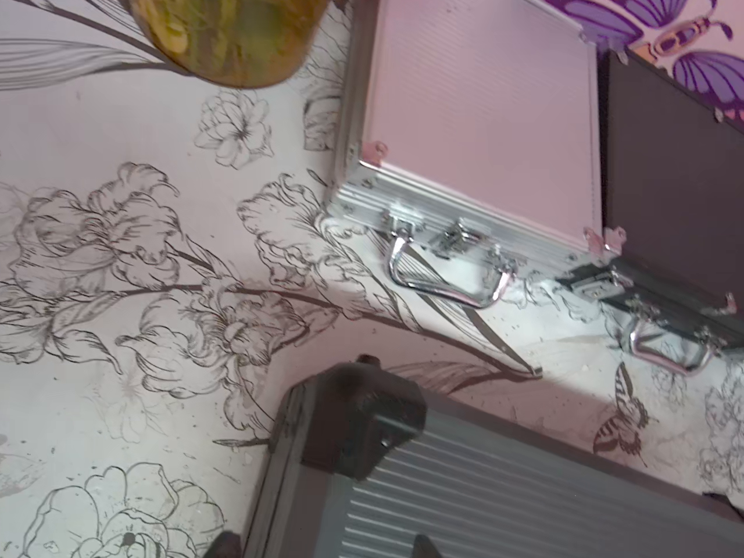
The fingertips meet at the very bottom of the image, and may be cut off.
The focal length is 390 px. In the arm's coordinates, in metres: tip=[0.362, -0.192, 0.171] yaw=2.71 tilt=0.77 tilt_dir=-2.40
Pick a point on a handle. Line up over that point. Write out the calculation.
Handle: pixel (447, 292)
Spot straight below the gripper: (235, 482)
Error right in the image: about 0.158 m
Error up in the image: about 0.130 m
Image right, in the arm's axes = (cos(yaw), sin(yaw)) = (cos(2.71), sin(2.71)) = (-0.908, 0.418)
Image up, in the arm's axes = (-sin(yaw), cos(yaw)) = (-0.418, -0.908)
Move = error right * image right + error up * image up = 0.158 * (-0.908, 0.418) + 0.130 * (-0.418, -0.908) = (-0.198, -0.052) m
Target = tip + move = (0.362, -0.192) + (-0.198, -0.052) = (0.164, -0.244) m
Distance to move = sqrt((-0.198)^2 + (-0.052)^2) = 0.205 m
Lined up before moving (within 0.02 m)? 0.205 >= 0.02, so no
